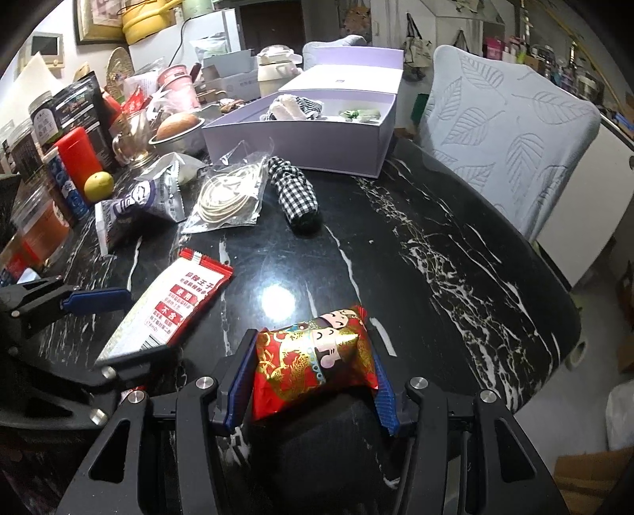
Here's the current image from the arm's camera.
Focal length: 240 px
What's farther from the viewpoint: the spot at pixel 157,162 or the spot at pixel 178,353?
spot at pixel 157,162

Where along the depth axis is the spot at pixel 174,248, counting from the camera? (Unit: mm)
191

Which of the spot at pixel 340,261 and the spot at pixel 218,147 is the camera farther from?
spot at pixel 218,147

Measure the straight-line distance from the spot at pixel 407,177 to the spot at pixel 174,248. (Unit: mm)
240

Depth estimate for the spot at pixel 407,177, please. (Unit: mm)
233

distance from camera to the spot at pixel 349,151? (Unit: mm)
220

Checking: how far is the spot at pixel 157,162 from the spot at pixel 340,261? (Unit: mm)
228

